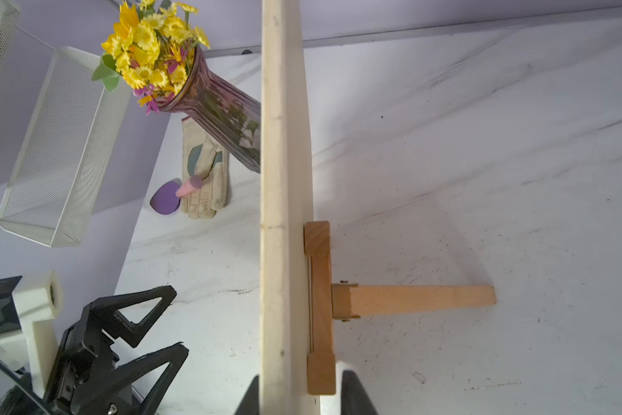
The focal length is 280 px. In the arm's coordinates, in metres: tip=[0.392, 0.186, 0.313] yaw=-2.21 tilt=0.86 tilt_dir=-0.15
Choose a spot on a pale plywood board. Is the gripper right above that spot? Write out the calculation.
Pale plywood board: pixel (288, 406)
Going straight down, the gripper lands at: (314, 383)
Gap right in the image: about 0.009 m (measured in the arm's xy plane; from this camera angle, the point appears left of the landing spot)
Gap up in the image: about 0.002 m
Image right, in the arm's axes = (cos(yaw), sin(yaw)) = (cos(-2.21), sin(-2.21)) = (-0.597, -0.803)
Image up, in the arm's axes = (-sin(yaw), cos(yaw)) = (0.803, -0.597)
Move = gap right * image right + gap up * image up = 0.009 * (-0.597, -0.803) + 0.002 * (0.803, -0.597) = (-0.004, -0.008) m
New position = tip + move = (0.392, 0.186) + (-0.004, -0.008) = (0.388, 0.178) m
Distance to move = sqrt((-0.004)^2 + (-0.008)^2) = 0.009 m
Lined up (within 0.02 m)? 0.009 < 0.02, so yes
